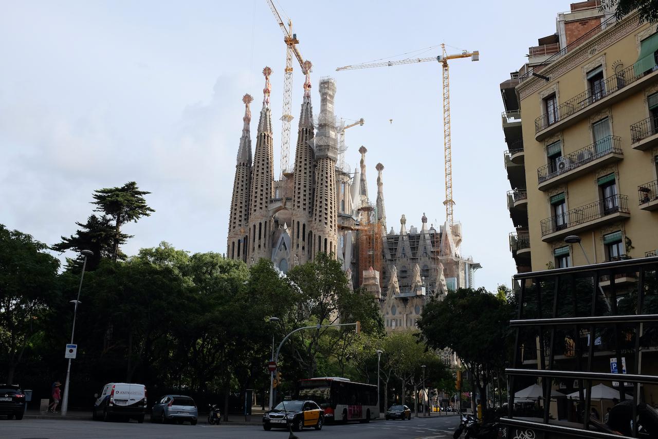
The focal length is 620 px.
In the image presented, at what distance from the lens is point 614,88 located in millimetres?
28594

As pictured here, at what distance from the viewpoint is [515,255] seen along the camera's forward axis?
39.7 m

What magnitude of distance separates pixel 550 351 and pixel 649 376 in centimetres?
170

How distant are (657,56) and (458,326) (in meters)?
18.5

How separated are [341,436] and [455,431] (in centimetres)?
509

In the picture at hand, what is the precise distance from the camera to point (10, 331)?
38.9 metres

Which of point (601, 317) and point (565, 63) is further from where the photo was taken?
point (565, 63)

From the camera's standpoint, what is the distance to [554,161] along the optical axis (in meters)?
32.4

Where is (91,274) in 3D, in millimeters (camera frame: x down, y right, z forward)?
(3710, -16114, 41844)

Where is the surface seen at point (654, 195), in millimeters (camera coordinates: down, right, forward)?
(-1025, 13970, 26484)

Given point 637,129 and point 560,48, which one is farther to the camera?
point 560,48

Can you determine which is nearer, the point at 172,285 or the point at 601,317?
the point at 601,317

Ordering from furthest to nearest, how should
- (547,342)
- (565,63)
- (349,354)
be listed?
(349,354) → (565,63) → (547,342)

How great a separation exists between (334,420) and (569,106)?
2155cm

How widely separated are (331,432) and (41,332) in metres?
27.2

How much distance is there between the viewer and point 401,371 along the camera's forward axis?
70438mm

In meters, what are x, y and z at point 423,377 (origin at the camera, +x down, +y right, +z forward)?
(18.35, 11.01, 71.69)

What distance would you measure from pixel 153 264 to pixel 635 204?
3227cm

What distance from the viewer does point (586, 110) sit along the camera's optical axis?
2948 cm

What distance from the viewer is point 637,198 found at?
2727 cm

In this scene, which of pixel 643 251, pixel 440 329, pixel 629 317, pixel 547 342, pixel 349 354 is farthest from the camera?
pixel 349 354

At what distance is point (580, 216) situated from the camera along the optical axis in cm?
2986

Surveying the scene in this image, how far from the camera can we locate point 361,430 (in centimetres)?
2831
